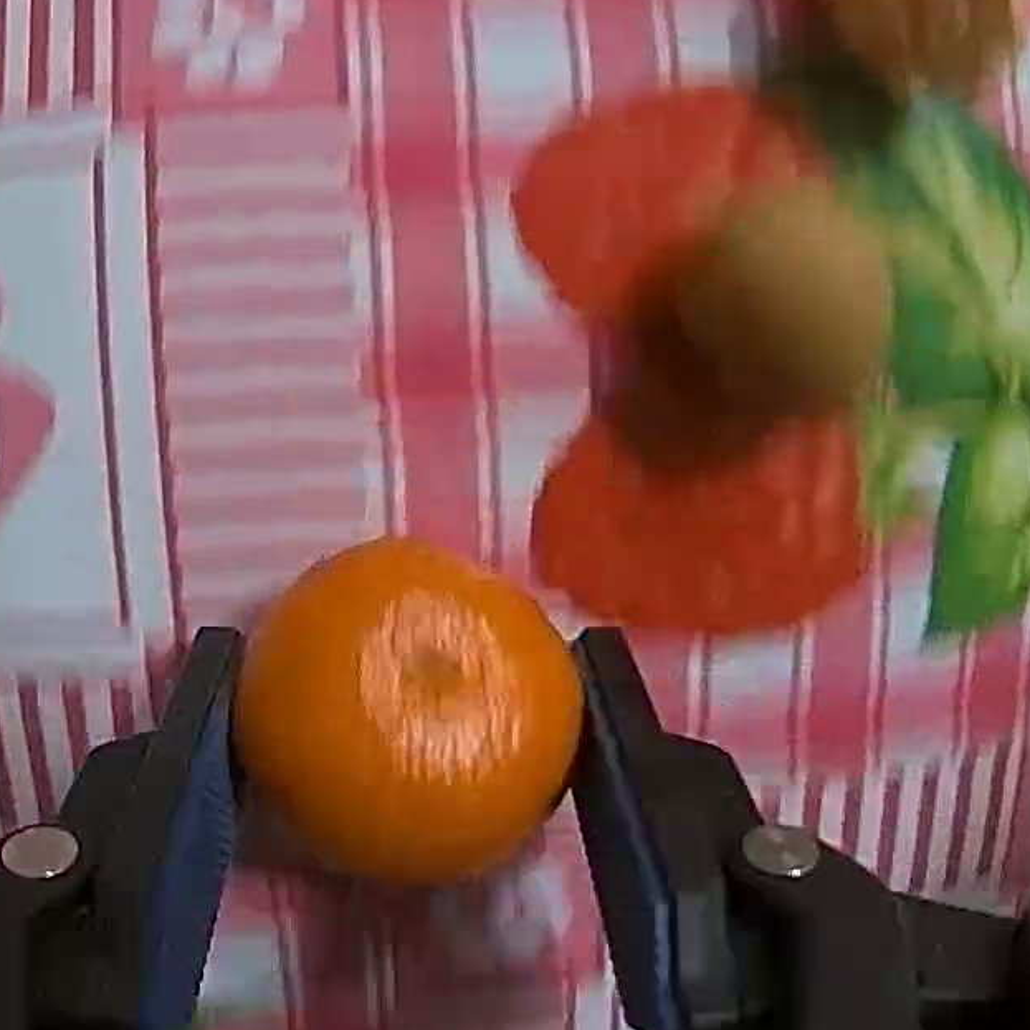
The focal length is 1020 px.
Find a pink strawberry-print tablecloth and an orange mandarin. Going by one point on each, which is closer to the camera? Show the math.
Pink strawberry-print tablecloth: pixel (263, 202), depth ≈ 12.3 cm
Orange mandarin: pixel (407, 708), depth ≈ 10.0 cm
Depths: 10.0 < 12.3
Closer: orange mandarin
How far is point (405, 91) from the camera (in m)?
0.123
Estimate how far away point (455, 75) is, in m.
0.123
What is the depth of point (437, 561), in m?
0.112
